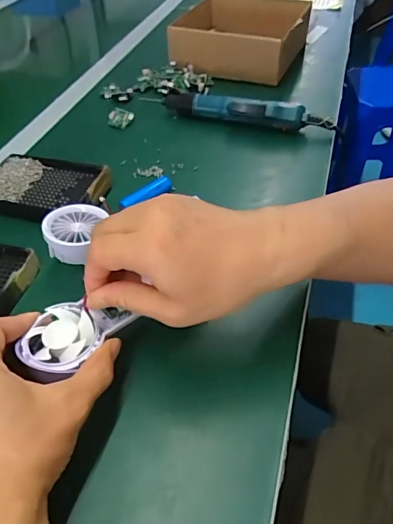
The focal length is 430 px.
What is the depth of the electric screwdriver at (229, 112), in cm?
60.4
